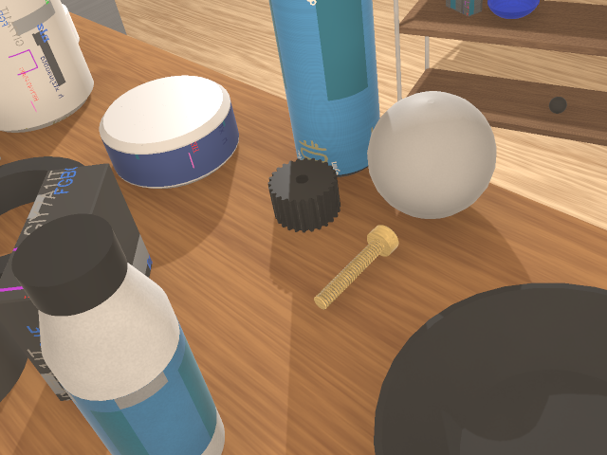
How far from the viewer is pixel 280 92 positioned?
1.772 metres

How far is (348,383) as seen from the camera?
27.4 centimetres

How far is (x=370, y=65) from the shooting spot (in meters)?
0.337

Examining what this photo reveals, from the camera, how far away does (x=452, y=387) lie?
0.838 ft

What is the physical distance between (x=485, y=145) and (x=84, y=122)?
0.986 ft

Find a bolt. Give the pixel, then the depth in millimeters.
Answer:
(377,246), 318 millimeters

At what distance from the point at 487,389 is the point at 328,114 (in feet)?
0.544

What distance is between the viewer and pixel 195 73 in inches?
19.58

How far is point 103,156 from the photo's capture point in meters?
0.429

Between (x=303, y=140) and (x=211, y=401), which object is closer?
(x=211, y=401)

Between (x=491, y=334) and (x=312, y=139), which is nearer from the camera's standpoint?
(x=491, y=334)

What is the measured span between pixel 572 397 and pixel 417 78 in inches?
61.59

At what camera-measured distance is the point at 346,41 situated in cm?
31.6

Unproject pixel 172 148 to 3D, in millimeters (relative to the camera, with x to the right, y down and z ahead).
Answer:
(-77, -47, 370)

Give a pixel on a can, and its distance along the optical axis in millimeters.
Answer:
(170, 132), 376 millimeters

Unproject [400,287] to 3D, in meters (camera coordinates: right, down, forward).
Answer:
(0.048, 0.030, 0.309)

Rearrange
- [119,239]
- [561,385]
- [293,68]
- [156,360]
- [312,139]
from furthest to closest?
1. [312,139]
2. [293,68]
3. [119,239]
4. [561,385]
5. [156,360]

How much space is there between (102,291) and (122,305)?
10 mm

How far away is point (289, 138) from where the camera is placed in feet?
1.360
